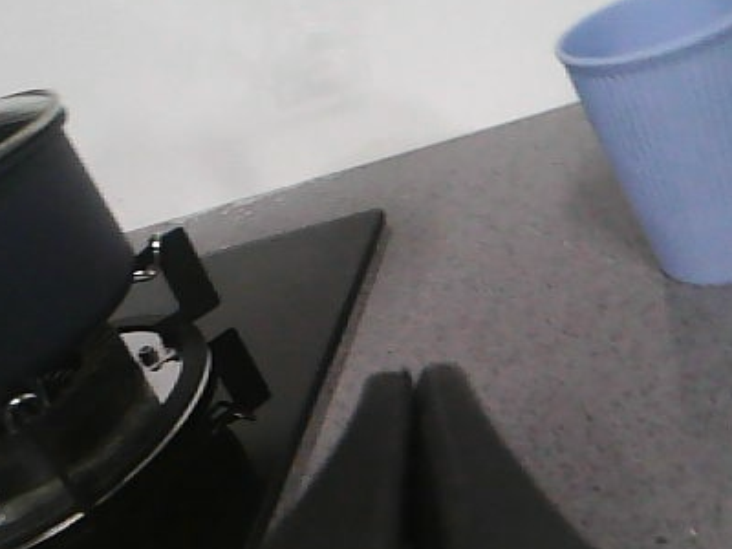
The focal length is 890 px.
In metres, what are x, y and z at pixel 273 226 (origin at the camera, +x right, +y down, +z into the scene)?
(-0.061, -0.032, 0.597)

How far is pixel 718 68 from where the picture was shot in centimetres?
29.5

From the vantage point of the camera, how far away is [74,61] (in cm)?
64.8

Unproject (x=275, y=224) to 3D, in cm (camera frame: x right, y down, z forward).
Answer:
(-6.0, -3.4, 59.9)

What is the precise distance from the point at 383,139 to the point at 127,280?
0.26 metres

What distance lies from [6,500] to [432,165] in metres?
0.31

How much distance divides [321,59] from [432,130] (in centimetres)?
9.1

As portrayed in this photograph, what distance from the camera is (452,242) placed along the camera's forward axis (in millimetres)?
482

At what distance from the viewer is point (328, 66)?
0.61 metres

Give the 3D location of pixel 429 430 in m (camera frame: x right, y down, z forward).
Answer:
(0.007, 0.016, 0.095)

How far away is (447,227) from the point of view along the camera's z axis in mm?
499

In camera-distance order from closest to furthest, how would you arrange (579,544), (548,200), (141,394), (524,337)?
(579,544) < (524,337) < (141,394) < (548,200)

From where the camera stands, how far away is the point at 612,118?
0.32 m

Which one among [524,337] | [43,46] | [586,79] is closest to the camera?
[586,79]

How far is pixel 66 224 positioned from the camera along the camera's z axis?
0.39 meters

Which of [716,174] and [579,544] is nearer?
[579,544]

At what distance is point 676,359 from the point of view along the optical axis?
0.33 m

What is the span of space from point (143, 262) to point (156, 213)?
0.25 metres

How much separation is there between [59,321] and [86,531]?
0.275ft

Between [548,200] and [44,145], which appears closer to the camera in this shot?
[44,145]

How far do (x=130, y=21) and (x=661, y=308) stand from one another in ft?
1.42

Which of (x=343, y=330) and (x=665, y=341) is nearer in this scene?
(x=665, y=341)

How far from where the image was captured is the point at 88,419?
15.98 inches
